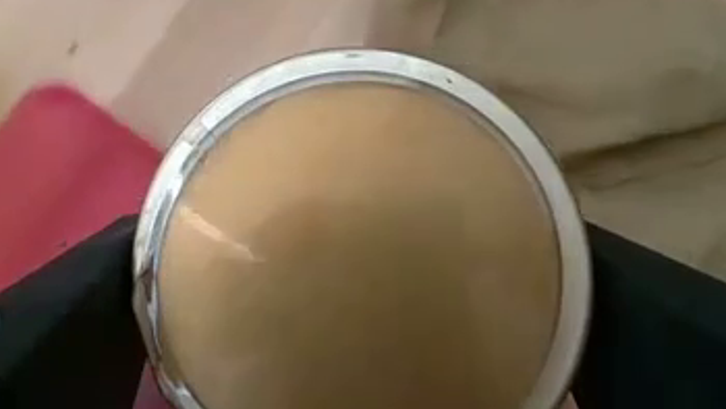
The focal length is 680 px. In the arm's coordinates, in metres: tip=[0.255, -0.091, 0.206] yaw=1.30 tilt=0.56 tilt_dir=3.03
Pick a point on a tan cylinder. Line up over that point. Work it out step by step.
Tan cylinder: pixel (359, 266)
Where the gripper would land: (333, 246)
Offset right in the image: about 0.004 m
Offset up in the image: about -0.003 m
Image right, in the arm's axes = (cos(yaw), sin(yaw)) = (cos(1.30), sin(1.30)) = (0.267, 0.964)
Image up, in the arm's axes = (-sin(yaw), cos(yaw)) = (-0.964, 0.267)
Move = offset right * image right + offset up * image up = 0.004 * (0.267, 0.964) + (-0.003) * (-0.964, 0.267) = (0.004, 0.003) m
Target = tip + move = (0.255, -0.091) + (0.004, 0.003) = (0.259, -0.088) m
Distance to move = sqrt(0.004^2 + 0.003^2) = 0.005 m
Lined up before moving (within 0.02 m)? 0.005 < 0.02, so yes
